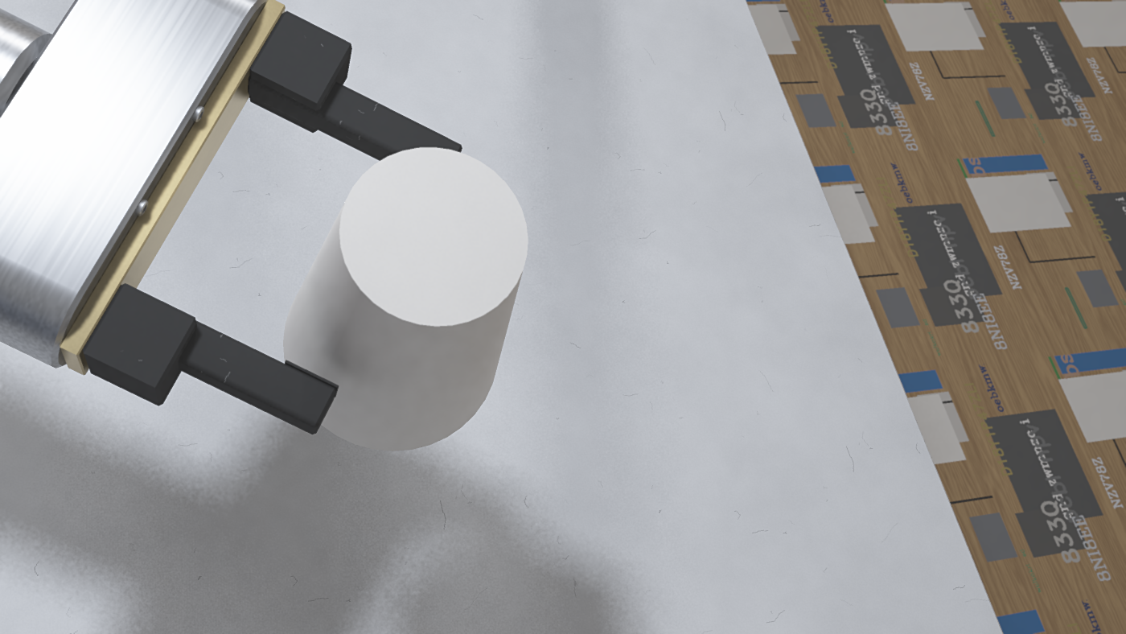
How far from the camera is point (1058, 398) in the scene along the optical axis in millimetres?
1671

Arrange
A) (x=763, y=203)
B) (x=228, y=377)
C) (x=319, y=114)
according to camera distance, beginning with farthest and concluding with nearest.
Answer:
(x=763, y=203), (x=319, y=114), (x=228, y=377)

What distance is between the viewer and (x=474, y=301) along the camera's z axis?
401 millimetres

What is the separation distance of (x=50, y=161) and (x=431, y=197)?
113 millimetres

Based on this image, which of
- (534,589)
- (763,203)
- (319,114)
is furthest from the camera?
(763,203)

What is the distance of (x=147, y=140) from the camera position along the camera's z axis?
0.433 metres

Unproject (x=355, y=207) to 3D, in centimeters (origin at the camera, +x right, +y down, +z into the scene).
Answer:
(-5.6, -3.0, 40.1)

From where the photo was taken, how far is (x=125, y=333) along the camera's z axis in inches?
16.65

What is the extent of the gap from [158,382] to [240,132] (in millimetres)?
352

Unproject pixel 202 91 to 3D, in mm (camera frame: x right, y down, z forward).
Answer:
(-107, -67, 441)

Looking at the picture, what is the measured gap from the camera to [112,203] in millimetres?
425

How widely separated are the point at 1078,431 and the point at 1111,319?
17.8 centimetres

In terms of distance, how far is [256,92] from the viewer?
0.465 m

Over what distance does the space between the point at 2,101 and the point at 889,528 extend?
18.70 inches

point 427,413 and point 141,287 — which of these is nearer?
point 427,413

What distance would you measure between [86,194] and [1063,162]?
5.415 feet

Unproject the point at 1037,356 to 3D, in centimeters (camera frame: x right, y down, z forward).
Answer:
(54.1, 4.5, 169.5)

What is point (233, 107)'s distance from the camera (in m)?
0.460

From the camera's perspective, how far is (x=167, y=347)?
0.424 meters

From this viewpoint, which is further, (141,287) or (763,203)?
(763,203)

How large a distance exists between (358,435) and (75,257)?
11.3 centimetres

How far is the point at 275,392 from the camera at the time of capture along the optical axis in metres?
0.432

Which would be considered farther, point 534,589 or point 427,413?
point 534,589
